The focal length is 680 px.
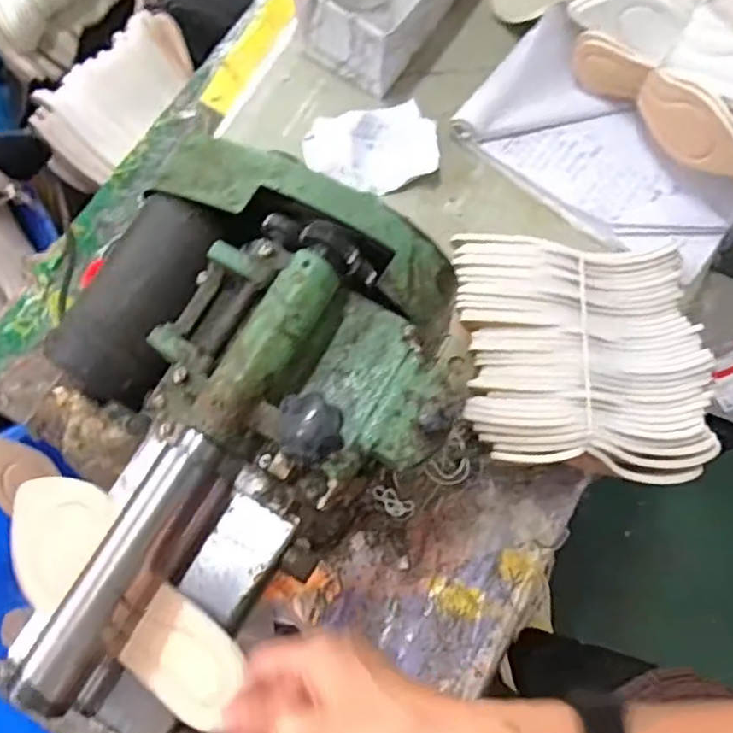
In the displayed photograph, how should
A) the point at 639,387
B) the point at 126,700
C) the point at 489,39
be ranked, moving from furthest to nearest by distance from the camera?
the point at 489,39, the point at 639,387, the point at 126,700

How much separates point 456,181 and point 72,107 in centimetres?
52.2

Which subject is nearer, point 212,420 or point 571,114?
point 212,420

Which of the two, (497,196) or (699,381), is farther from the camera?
(497,196)

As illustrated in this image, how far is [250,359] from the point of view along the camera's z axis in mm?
416

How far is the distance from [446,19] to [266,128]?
0.888ft

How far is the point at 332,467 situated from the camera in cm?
39.8

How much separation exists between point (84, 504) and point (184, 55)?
29.33 inches

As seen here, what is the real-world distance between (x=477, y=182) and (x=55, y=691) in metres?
0.632

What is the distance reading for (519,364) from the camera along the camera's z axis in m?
0.620

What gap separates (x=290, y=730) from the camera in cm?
30.4

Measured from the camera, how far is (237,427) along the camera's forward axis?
41.1 centimetres

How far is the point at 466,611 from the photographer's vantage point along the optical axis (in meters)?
0.610

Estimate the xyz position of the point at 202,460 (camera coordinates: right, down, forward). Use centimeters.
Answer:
(-9.9, 5.9, 40.7)

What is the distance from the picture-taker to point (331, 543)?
24.80 inches

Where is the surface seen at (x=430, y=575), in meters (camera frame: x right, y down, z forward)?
(0.061, 0.201, 0.624)

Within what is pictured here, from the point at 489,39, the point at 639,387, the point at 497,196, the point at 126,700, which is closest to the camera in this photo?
the point at 126,700

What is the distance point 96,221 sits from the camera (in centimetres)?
75.6

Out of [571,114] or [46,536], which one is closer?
[46,536]

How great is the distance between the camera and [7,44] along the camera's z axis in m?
0.990

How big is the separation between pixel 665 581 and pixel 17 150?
126.2cm

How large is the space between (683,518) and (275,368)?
3.756 ft

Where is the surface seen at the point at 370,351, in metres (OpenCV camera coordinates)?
(0.003, -0.007, 0.467)
